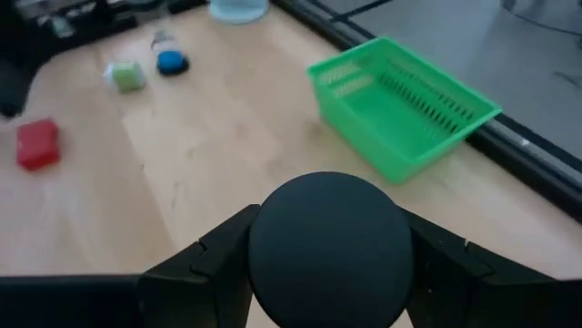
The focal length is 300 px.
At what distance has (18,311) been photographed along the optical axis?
0.036 metres

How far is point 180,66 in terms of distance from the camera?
1.323 ft

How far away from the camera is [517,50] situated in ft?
5.554

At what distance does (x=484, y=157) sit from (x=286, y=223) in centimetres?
29.6

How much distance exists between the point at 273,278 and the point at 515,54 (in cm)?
216.0

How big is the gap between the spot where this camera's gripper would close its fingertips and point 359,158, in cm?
20.7

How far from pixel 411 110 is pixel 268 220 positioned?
302 mm

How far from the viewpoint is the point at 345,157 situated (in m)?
0.308

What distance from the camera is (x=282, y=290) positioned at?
2.79 inches

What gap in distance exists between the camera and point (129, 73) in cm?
37.3

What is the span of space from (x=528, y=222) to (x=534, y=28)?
2.211 meters

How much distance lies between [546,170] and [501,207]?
2.11 inches

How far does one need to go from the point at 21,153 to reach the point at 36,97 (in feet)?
0.423

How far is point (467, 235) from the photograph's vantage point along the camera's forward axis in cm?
25.1

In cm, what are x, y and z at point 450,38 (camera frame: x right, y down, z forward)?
(96.7, -77.7, 179.4)

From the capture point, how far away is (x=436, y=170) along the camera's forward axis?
0.955 ft

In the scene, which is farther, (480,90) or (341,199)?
(480,90)

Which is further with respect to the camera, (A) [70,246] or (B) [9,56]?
(A) [70,246]

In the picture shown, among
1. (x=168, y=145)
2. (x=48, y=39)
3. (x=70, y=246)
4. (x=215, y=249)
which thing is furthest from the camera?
(x=48, y=39)

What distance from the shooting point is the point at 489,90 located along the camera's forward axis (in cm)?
150.8

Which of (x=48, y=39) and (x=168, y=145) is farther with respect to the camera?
(x=48, y=39)

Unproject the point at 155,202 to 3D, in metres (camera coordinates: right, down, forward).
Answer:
(-0.134, 0.036, 0.287)

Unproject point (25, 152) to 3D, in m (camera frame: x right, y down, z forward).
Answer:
(-0.286, -0.014, 0.311)

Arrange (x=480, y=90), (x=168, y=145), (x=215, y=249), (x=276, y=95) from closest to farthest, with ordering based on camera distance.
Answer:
(x=215, y=249) → (x=168, y=145) → (x=276, y=95) → (x=480, y=90)

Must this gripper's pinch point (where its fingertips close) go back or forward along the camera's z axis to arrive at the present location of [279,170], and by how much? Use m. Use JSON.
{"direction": "forward", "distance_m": 0.192}

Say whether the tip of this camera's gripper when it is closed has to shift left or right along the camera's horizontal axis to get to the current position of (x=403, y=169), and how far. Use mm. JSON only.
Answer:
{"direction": "right", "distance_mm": 83}

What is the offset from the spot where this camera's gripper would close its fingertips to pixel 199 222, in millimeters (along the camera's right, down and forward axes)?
(-97, 34, 162)
